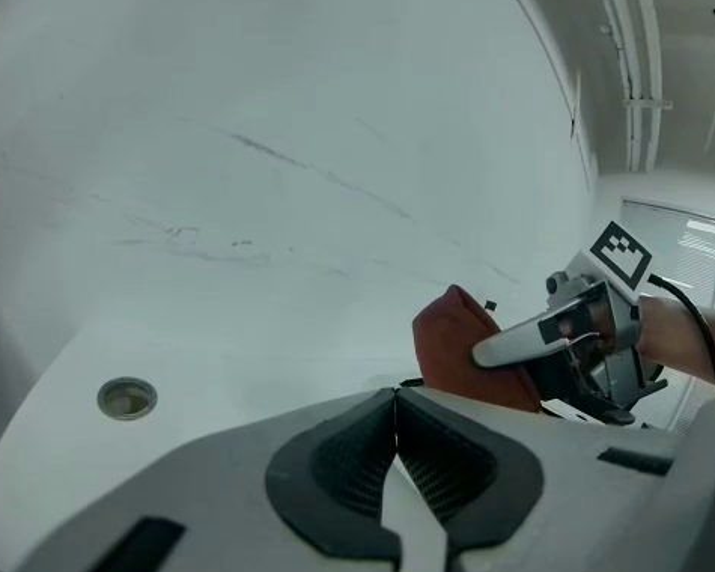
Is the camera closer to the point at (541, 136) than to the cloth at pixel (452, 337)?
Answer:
no
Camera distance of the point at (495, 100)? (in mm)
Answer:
The depth is 458 mm.
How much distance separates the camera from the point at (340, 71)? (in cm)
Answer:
Its depth is about 28.2 cm.
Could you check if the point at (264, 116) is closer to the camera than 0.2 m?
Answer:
no
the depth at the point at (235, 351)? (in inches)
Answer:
About 13.5 in from the camera.
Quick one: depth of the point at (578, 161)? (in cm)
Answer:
99.0 cm or so.
